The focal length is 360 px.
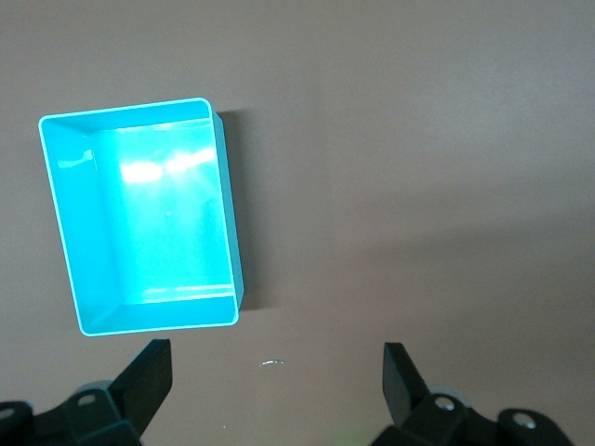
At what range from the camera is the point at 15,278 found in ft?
2.059

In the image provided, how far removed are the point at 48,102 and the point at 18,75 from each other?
0.197ft

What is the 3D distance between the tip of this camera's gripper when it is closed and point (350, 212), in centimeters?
44.6

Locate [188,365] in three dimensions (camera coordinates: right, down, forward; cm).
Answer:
(-20.2, 25.0, 64.6)

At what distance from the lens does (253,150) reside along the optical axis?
579mm

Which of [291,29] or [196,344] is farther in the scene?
[196,344]

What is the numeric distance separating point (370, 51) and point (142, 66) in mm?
356

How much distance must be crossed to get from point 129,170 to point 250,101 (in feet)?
0.753

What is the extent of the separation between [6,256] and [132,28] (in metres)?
0.445

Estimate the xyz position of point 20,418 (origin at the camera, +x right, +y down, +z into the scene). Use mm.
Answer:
(-76, 52, 98)

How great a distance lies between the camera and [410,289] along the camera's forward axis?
2.000 ft

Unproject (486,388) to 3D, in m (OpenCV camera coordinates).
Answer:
(0.331, 0.288, 0.636)

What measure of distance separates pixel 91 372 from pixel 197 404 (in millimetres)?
203

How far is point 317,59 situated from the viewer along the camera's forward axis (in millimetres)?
554

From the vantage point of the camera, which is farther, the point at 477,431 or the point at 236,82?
the point at 236,82

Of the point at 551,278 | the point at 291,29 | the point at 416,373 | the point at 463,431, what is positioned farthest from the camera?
the point at 551,278

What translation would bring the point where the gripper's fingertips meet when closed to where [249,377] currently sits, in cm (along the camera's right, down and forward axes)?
(-8.1, 20.9, 48.1)

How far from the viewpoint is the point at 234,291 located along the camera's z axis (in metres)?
0.528

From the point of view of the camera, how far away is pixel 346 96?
1.843 ft

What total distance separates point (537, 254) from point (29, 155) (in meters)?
0.860

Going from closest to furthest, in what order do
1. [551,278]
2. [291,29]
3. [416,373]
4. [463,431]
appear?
[463,431] < [416,373] < [291,29] < [551,278]

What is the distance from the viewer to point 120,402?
113mm

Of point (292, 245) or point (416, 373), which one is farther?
point (292, 245)

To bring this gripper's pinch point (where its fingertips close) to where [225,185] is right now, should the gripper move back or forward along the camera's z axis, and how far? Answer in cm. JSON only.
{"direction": "forward", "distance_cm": 37.3}

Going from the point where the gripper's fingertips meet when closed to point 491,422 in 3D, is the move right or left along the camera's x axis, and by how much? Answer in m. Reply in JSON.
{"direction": "right", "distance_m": 0.067}

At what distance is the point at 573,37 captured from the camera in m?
0.539

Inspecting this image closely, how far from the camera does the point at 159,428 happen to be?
2.194 feet
